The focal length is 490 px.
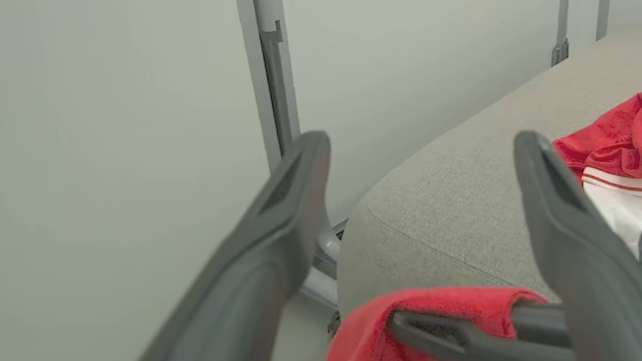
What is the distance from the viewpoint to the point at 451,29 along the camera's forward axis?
101.1 cm

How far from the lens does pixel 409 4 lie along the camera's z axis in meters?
0.904

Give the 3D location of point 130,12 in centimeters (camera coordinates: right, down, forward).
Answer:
(-22.4, -20.3, 61.8)

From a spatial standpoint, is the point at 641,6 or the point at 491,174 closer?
the point at 491,174

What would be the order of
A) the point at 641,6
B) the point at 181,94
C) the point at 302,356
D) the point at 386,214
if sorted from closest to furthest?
1. the point at 386,214
2. the point at 181,94
3. the point at 302,356
4. the point at 641,6

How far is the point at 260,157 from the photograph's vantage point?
821mm

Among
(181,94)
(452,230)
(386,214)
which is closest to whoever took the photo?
(452,230)

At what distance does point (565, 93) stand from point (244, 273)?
785mm

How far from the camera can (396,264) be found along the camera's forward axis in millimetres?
523

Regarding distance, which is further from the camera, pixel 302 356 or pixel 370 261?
pixel 302 356

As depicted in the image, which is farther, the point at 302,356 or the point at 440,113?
the point at 440,113

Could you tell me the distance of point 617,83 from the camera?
721mm

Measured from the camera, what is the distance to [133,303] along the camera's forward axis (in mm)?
772

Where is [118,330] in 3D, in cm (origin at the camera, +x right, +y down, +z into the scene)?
(-26.9, 20.3, 77.3)

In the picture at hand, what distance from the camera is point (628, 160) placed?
17.52 inches

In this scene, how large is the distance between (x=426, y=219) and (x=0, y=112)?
18.26 inches

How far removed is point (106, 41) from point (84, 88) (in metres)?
0.060

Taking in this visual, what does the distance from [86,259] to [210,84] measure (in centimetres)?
27.0

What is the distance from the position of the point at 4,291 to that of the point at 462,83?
89.8 cm

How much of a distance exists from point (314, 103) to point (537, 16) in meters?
0.799

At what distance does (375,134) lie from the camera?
983 millimetres

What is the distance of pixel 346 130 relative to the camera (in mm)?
924

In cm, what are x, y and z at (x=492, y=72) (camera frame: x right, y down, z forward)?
(43.9, -27.8, 118.0)
